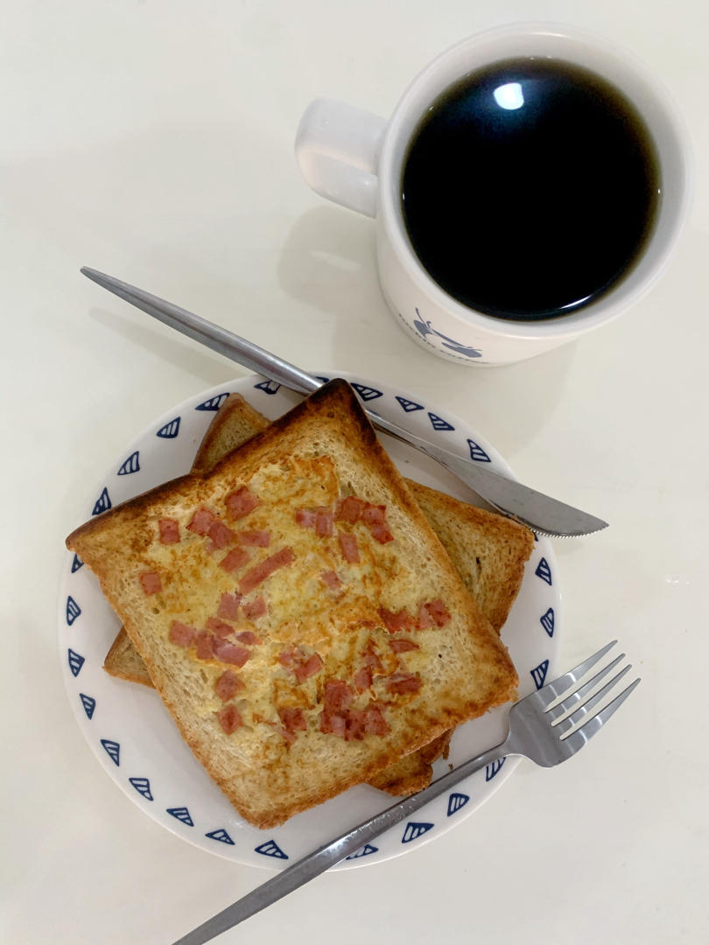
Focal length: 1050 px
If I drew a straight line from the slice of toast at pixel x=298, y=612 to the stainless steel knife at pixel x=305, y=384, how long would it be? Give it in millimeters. around 82 mm
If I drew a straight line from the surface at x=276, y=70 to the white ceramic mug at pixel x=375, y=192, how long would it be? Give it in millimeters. around 111 mm
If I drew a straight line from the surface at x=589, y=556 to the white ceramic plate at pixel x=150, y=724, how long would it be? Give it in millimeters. around 183 mm
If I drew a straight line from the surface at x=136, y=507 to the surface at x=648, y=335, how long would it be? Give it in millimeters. around 211 mm
